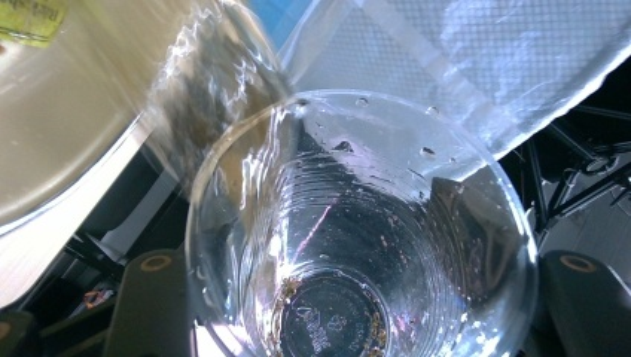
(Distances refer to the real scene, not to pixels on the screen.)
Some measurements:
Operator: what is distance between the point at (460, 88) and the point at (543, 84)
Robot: Around 1.4 inches, point to point.
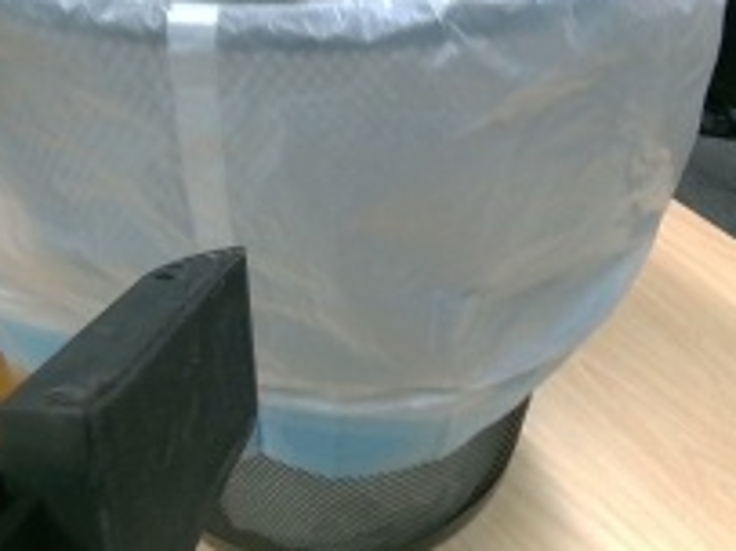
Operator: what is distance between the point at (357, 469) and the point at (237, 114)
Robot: Around 5.3 inches, point to point.
